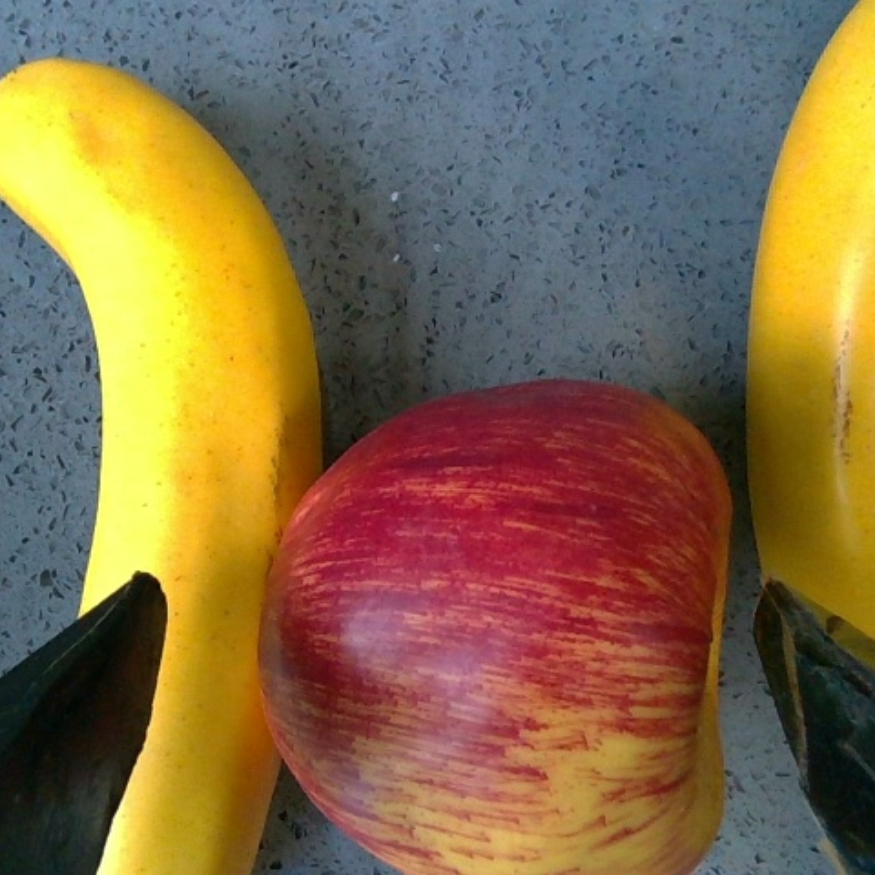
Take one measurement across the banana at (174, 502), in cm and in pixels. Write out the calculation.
Actual size ≈ 14.4 cm
Endpoints: (30, 65), (271, 794)
Apparent size = √((271 - 30)² + (794 - 65)²) = 768 px
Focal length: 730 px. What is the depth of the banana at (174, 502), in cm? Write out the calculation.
Depth = focal length × actual size / apparent size = 730 × 14.4 / 768 = 13.7 cm
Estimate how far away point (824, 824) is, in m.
0.087
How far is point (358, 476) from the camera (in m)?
0.097
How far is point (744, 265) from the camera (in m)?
0.167
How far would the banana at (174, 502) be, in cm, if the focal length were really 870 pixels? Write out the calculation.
Depth = focal length × actual size / apparent size = 870 × 14.4 / 768 = 16.3 cm
